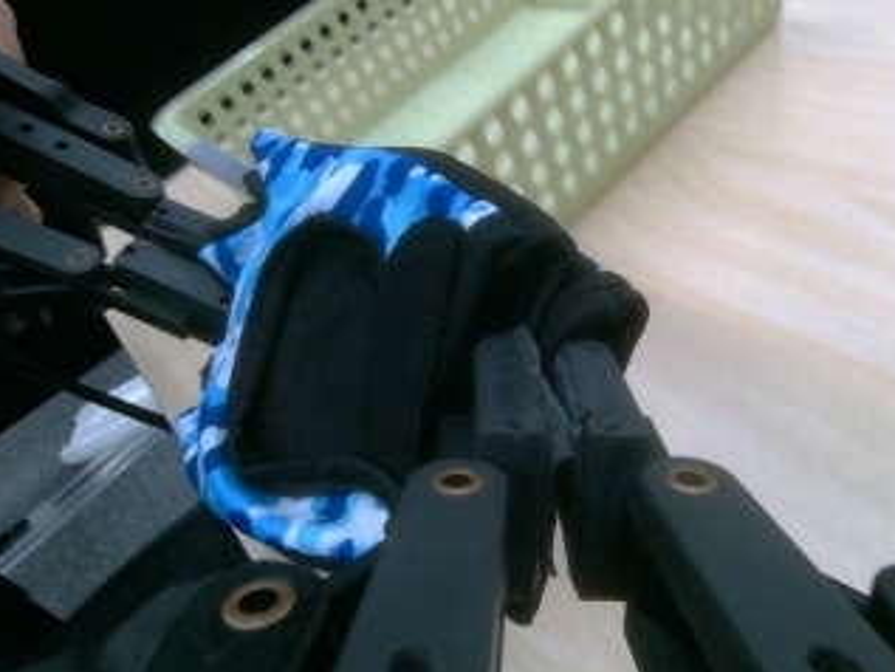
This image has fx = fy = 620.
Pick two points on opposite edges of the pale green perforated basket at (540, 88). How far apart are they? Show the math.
Actual span ≈ 27.6 cm
Edge pixels: (159, 112), (679, 112)
Span in the image = 679 - 159 = 520 px
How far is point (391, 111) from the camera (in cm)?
41.7
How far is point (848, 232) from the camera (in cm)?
22.9
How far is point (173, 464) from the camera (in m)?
1.249
